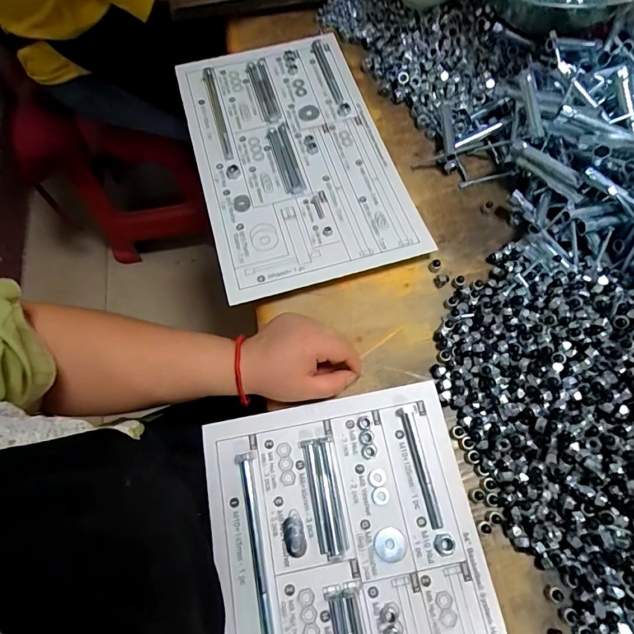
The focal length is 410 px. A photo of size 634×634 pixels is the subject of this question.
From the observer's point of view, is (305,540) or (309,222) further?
(309,222)

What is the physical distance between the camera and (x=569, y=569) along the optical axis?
1.185 ft

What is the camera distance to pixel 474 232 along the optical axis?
49.9 centimetres

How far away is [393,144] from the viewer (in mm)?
554

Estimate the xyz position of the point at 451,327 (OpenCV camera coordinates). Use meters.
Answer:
(0.146, 0.012, 0.447)

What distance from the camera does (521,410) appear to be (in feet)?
1.283

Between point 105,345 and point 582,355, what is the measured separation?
0.437 m

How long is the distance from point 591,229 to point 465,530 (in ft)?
1.101

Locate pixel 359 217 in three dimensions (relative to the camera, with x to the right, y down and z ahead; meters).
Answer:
(0.052, -0.121, 0.498)

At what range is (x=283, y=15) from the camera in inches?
24.99

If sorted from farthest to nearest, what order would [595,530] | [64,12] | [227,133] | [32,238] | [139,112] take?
[32,238]
[139,112]
[64,12]
[227,133]
[595,530]

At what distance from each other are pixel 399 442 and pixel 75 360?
0.312 metres

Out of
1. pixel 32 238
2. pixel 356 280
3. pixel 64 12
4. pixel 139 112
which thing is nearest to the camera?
pixel 356 280

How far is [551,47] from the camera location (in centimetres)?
48.7

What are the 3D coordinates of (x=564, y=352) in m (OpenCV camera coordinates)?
(0.231, 0.033, 0.385)

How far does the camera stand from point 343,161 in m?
0.532

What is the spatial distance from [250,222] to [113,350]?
0.702ft

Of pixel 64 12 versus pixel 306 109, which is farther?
pixel 64 12

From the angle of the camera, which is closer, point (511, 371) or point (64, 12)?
point (511, 371)

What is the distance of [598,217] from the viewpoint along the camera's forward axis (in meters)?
0.442

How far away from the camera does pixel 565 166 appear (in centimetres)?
46.4

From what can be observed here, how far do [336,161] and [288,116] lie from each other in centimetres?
9.8

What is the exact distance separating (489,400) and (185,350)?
0.299m
